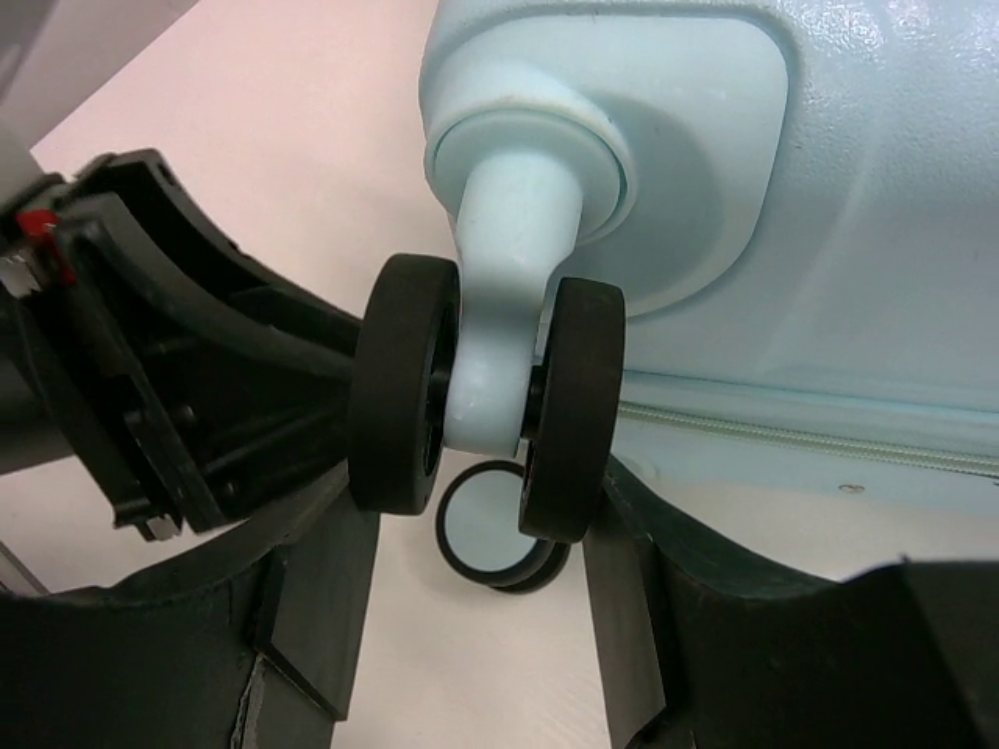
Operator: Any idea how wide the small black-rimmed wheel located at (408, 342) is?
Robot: about 1.7 cm
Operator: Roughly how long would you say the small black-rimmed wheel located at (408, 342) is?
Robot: about 5.1 cm
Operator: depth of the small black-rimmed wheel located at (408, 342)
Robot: about 11.4 cm
